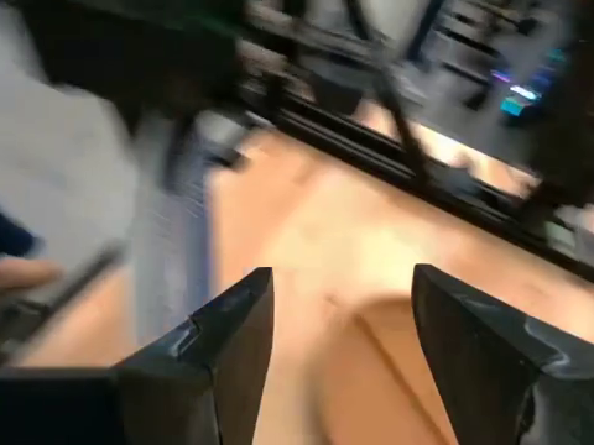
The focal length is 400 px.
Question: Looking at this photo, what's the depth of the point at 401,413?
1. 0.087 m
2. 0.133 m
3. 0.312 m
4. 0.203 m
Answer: 3

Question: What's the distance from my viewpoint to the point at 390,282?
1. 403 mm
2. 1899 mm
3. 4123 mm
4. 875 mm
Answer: 1

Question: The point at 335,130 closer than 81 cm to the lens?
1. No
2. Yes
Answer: 2

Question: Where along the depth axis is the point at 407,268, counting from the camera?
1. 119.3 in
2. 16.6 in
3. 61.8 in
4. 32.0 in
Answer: 2

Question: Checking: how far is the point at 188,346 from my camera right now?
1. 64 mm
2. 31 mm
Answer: 1

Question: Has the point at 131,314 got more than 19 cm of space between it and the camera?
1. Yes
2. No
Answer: 1

